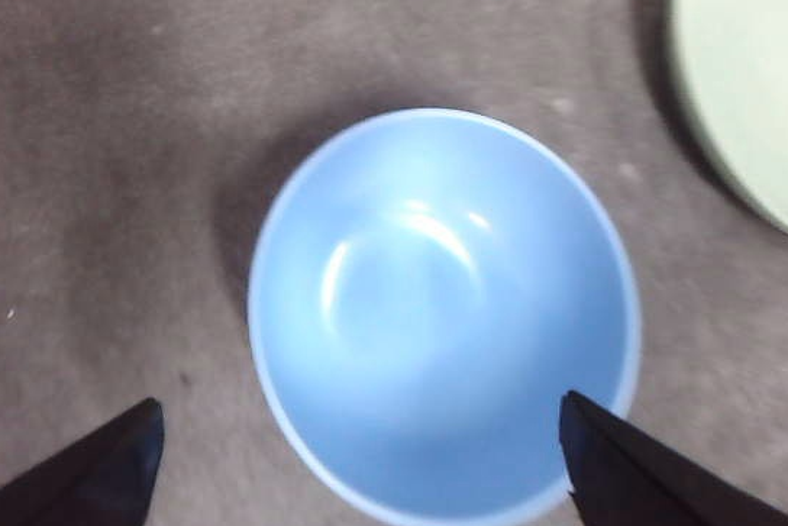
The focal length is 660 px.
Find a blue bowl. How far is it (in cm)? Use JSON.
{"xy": [442, 277], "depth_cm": 26.5}
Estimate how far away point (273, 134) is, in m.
0.268
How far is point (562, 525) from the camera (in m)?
0.276
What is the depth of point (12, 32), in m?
0.247
